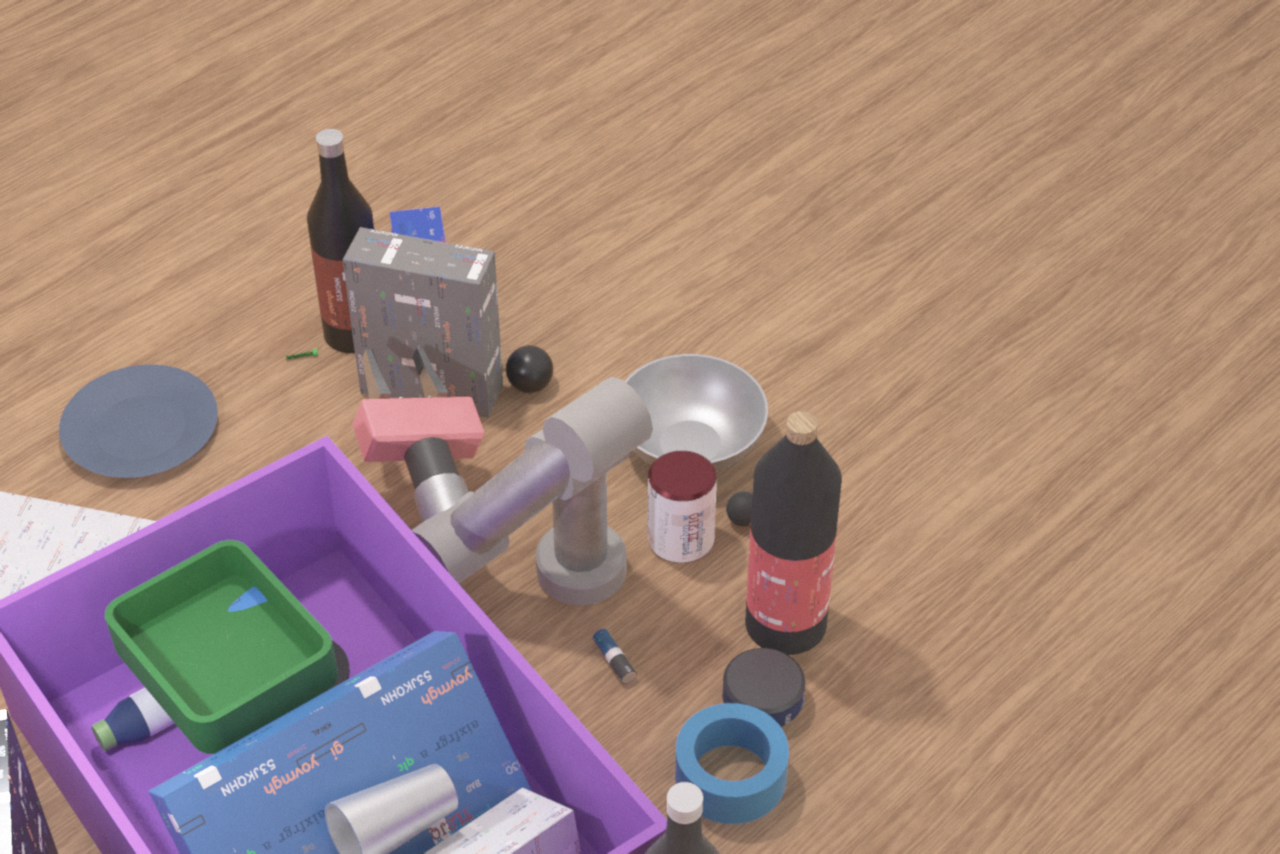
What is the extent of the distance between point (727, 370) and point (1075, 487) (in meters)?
0.419

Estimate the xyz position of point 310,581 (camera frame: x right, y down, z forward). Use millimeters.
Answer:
(-359, 168, 2344)

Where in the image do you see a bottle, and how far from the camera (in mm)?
(335, 237), 2458 mm

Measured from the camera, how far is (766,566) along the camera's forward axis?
2.189 m

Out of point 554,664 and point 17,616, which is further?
point 554,664

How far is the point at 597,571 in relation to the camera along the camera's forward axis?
91.06 inches

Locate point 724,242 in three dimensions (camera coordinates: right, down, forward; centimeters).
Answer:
(10.7, -23.4, 273.3)

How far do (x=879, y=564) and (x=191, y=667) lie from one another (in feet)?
2.473

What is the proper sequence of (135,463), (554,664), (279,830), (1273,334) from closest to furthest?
(279,830)
(554,664)
(135,463)
(1273,334)

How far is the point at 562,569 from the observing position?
2315 millimetres

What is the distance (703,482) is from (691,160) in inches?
26.89

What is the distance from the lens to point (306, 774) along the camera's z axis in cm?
199.3

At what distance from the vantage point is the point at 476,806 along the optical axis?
2063mm

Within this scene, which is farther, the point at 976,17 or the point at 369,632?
the point at 976,17

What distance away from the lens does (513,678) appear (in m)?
2.082

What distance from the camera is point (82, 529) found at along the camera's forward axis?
7.869 ft

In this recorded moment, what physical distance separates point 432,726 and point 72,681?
17.08 inches

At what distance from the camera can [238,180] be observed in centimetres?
281.6

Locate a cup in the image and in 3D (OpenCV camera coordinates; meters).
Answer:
[390, 811], at (-0.228, 0.351, 1.965)
